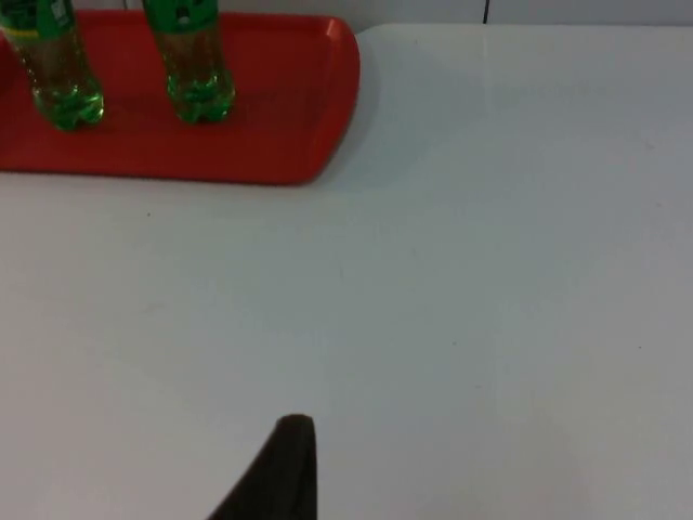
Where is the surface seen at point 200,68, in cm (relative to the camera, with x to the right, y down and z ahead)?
(-12.6, -18.3, 57.9)

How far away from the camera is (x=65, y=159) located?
1.934 feet

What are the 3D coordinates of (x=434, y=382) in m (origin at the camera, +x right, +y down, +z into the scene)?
(0.060, 0.070, 0.445)

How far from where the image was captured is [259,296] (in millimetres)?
495

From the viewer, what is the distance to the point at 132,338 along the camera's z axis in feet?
1.555

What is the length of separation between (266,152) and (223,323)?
0.609 feet

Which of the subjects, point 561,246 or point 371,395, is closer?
point 371,395

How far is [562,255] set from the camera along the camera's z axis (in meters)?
0.513

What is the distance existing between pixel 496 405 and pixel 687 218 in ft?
0.792

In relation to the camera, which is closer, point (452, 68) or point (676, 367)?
point (676, 367)

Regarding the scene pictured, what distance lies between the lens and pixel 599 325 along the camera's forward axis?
0.471 meters

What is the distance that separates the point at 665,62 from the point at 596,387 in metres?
0.401

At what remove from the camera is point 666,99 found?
0.632 m

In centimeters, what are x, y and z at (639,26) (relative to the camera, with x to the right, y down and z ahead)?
(31.3, -26.9, 70.9)

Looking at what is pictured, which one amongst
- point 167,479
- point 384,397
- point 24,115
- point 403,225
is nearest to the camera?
point 167,479

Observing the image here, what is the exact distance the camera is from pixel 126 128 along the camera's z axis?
617mm

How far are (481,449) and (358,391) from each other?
0.086m

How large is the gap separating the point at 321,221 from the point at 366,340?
123 millimetres

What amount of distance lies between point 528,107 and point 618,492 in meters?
0.371

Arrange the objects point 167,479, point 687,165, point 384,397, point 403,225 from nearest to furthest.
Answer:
point 167,479 → point 384,397 → point 403,225 → point 687,165

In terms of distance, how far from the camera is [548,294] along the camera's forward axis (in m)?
0.489

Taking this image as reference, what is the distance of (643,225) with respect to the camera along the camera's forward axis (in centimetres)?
52.9

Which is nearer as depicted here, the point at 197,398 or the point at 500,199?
the point at 197,398
